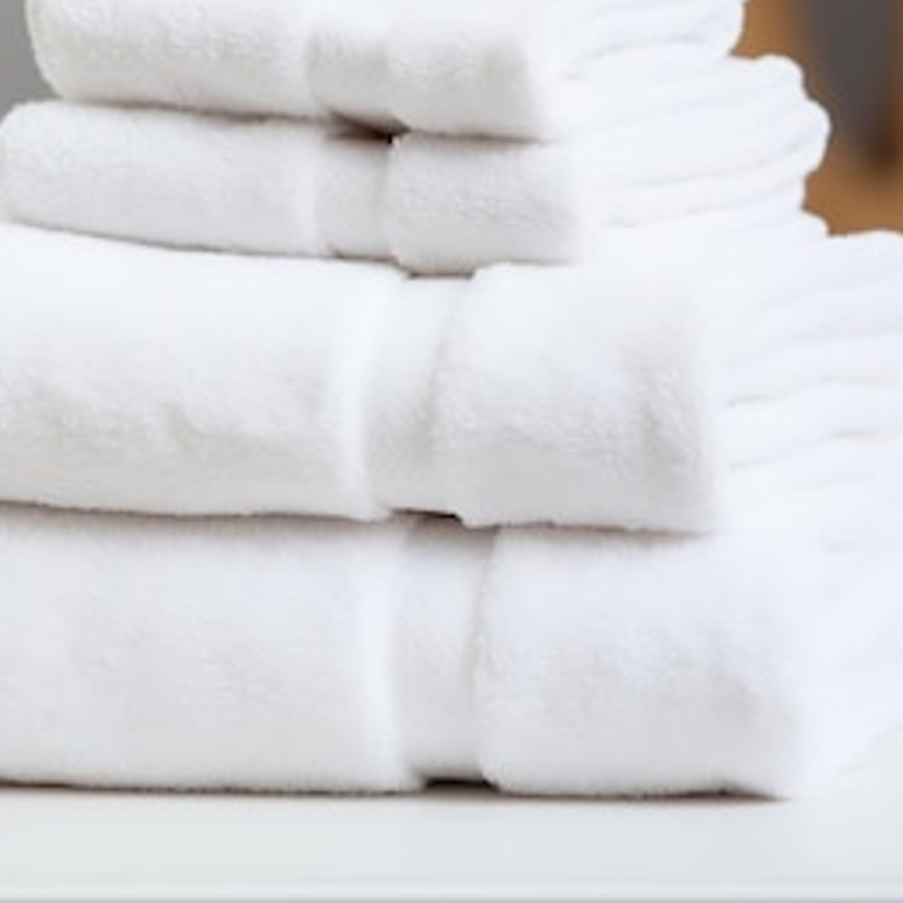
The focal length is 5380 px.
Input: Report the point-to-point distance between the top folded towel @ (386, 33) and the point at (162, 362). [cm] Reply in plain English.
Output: Roughly 11 cm in a straight line.
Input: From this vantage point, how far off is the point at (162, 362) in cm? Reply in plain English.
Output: 141 cm.
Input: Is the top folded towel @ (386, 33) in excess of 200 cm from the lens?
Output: Nope
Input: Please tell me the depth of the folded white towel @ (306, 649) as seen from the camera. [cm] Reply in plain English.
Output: I'd estimate 141 cm.
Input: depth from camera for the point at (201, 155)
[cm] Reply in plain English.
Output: I'd say 146 cm.
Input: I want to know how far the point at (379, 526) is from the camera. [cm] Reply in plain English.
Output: About 142 cm.
